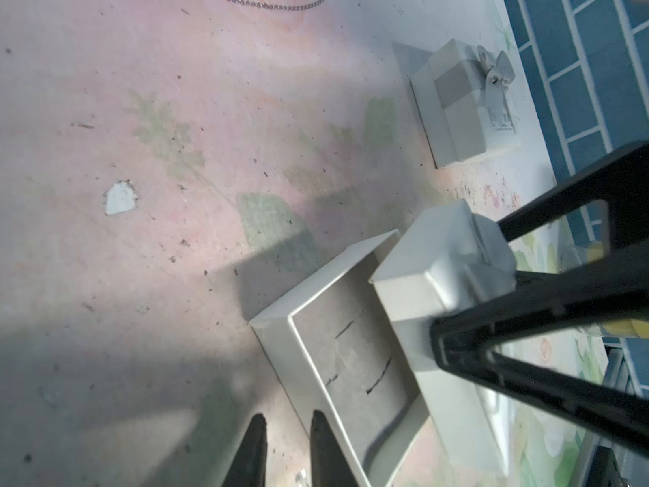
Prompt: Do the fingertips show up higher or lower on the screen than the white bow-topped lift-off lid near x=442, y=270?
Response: The fingertips are lower in the photo.

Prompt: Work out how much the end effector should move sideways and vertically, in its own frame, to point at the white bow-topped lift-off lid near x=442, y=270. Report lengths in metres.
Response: The in-plane displacement from the gripper axis to the white bow-topped lift-off lid near x=442, y=270 amounts to 0.048 metres to the right and 0.047 metres up.

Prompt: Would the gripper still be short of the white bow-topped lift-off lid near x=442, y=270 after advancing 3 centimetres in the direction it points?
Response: no

